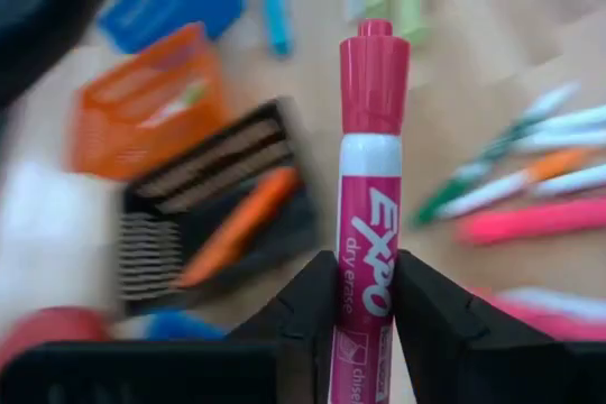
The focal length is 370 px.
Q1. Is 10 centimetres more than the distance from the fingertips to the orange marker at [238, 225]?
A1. No.

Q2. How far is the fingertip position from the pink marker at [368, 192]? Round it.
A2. roughly 3 centimetres

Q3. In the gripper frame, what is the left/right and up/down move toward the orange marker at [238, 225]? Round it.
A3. Left by 8 centimetres and down by 5 centimetres.

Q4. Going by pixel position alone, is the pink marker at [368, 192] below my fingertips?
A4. No.

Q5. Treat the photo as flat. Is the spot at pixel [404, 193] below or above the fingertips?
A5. Above.

